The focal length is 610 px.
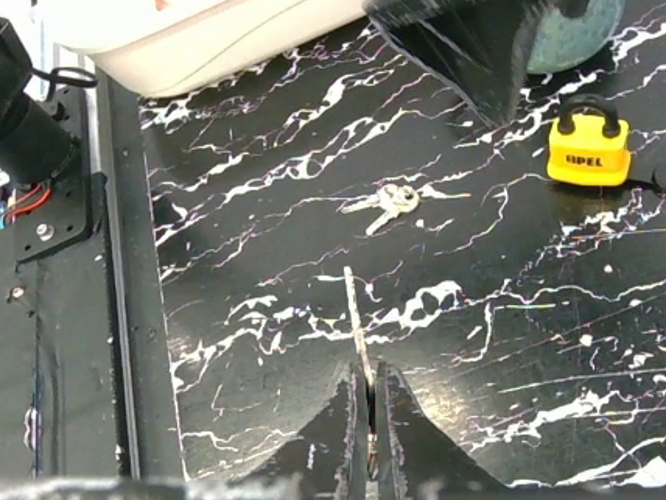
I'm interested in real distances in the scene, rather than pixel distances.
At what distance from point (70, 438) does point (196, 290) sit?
131 mm

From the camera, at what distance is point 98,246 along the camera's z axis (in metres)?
0.509

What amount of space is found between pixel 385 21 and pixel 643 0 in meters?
0.324

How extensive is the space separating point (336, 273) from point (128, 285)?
0.173 metres

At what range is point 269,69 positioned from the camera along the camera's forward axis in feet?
1.836

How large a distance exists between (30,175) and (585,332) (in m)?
0.467

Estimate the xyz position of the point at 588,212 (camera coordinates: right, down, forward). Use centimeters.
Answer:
(16.3, -2.4, 38.0)

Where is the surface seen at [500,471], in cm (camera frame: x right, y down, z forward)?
(9.0, 11.9, 31.6)

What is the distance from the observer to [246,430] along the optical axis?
1.248 ft

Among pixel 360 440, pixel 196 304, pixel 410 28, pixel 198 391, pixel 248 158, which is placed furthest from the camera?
pixel 248 158

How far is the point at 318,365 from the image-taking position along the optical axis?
387mm

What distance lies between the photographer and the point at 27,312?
49.3cm

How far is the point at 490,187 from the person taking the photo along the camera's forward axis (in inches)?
16.34

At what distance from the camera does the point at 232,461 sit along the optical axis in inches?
14.65

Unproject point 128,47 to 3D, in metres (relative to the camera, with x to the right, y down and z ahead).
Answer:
(-0.162, -0.160, 0.508)

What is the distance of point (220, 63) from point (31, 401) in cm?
31.2

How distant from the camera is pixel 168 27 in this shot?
49.5cm

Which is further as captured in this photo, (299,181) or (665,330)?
(299,181)

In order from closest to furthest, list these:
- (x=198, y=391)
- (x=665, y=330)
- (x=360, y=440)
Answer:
1. (x=360, y=440)
2. (x=665, y=330)
3. (x=198, y=391)

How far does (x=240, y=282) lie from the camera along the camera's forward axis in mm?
444

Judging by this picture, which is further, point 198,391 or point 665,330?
point 198,391

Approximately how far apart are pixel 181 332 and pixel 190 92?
0.811 ft

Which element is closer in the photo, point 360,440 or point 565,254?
point 360,440
